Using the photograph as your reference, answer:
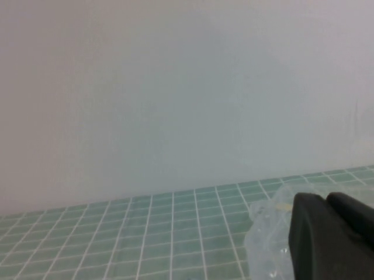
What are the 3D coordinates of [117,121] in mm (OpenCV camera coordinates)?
(-136, -42, 679)

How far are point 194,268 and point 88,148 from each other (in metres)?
0.338

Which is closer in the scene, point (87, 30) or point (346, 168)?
point (87, 30)

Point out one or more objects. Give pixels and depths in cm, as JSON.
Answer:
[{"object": "egg box", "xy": [266, 239], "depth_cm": 51.5}]

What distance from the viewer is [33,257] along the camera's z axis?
0.575m

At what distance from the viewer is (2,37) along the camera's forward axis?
625 mm

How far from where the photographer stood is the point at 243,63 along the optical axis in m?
0.649

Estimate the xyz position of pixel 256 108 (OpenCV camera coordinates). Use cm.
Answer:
(13.0, -6.7, 67.8)

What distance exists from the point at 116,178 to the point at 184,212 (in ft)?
0.547

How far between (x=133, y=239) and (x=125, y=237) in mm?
16

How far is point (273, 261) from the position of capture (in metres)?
0.461

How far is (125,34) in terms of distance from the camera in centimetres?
62.5

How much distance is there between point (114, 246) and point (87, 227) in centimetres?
10.8

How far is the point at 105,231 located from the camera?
0.627 metres

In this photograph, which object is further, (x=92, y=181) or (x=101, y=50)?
(x=92, y=181)

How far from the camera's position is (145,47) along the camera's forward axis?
0.633 meters

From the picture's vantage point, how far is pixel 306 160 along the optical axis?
2.360 ft

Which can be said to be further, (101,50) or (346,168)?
(346,168)
